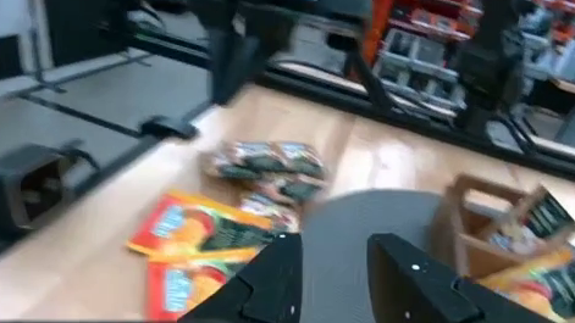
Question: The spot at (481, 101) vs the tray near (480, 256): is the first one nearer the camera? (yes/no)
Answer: no

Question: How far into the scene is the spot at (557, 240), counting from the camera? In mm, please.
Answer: 282 mm

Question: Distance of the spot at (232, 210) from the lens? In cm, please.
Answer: 34.0 cm

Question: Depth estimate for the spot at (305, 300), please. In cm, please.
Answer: 27.8 cm

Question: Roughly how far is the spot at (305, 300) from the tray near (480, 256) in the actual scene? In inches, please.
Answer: 5.4 in

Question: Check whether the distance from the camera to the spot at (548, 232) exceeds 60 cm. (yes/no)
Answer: no

